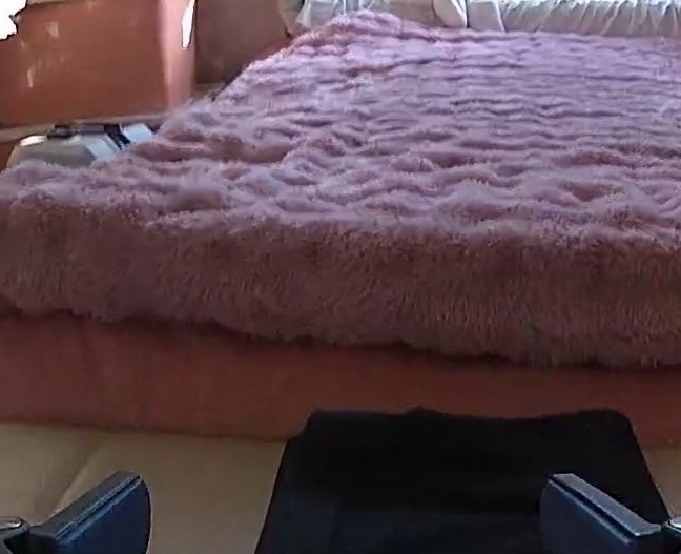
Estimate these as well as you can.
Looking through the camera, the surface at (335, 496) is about 47.6 cm away.
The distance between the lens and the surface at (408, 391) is 61.4 cm.
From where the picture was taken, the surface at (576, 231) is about 62.8 cm away.
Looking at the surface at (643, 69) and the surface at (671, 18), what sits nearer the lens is the surface at (643, 69).
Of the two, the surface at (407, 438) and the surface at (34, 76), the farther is the surface at (34, 76).
